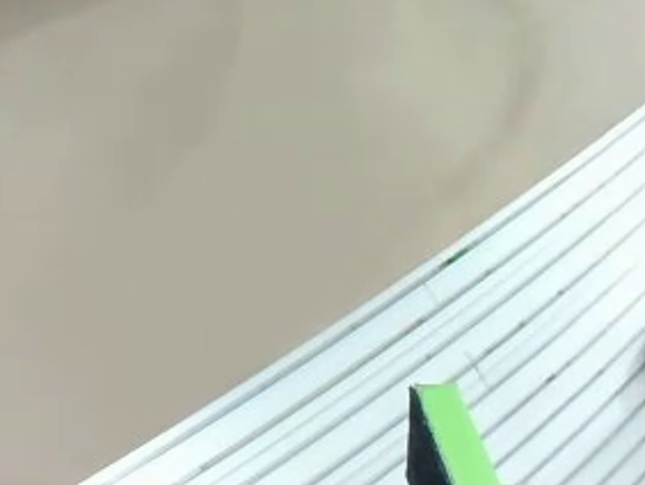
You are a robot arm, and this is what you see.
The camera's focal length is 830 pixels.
(1) Could you estimate how far the surface at column 415, row 154 is from the camera (mm)?
Solution: Roughly 633 mm.
(2) Estimate the camera's range to the surface at column 593, row 110. Use mm.
Solution: About 716 mm.
(3) Let me know the depth of the surface at column 113, row 229. Use mm.
Solution: The camera is 535 mm from the surface at column 113, row 229.
(4) If I'm looking through this camera, how far away is the surface at column 165, row 76 (mm)?
Solution: 578 mm, roughly.
